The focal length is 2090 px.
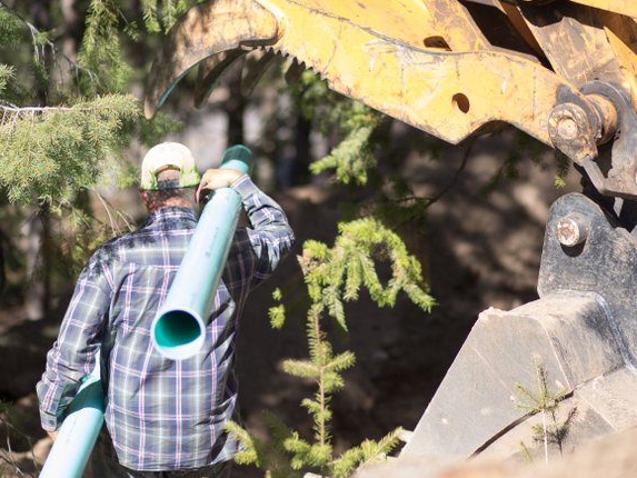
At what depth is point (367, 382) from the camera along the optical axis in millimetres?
16350

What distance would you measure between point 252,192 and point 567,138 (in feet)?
5.46

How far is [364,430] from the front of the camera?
15.9m

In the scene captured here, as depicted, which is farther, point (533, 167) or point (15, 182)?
point (533, 167)

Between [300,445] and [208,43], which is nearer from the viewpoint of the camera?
[300,445]

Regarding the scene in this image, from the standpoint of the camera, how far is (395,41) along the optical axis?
8.61 m

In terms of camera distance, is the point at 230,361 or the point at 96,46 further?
the point at 96,46

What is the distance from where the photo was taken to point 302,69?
476 inches

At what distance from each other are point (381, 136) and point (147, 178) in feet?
17.1

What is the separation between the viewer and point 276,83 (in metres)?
26.5

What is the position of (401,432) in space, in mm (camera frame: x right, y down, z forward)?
(338, 785, 8466)

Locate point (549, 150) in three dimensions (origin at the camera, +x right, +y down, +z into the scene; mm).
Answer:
(1438, -550, 13020)

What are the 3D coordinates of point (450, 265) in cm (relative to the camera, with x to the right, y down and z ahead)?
(115, 23, 1816)

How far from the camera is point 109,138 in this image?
9083 millimetres

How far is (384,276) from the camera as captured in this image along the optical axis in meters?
16.9

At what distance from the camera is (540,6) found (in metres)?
8.28

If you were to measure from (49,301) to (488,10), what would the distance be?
36.1 ft

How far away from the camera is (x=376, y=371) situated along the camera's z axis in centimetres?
1649

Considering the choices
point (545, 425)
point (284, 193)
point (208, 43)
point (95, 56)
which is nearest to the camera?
point (545, 425)

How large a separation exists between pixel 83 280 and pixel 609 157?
6.66ft

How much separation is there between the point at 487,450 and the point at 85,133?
232cm

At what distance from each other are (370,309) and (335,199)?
1.59 metres

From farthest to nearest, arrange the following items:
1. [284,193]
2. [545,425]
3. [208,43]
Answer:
[284,193]
[208,43]
[545,425]
